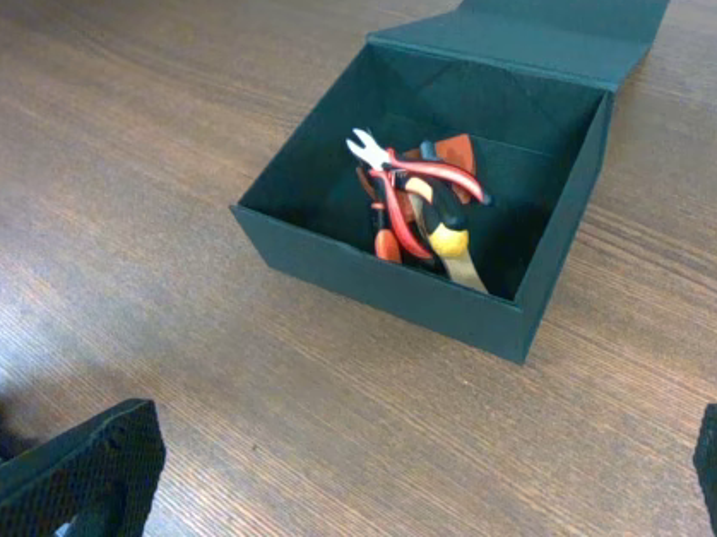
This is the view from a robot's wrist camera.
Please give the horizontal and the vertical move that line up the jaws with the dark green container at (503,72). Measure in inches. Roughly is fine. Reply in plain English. 2 inches right and 0 inches up.
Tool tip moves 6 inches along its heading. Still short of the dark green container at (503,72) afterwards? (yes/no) yes
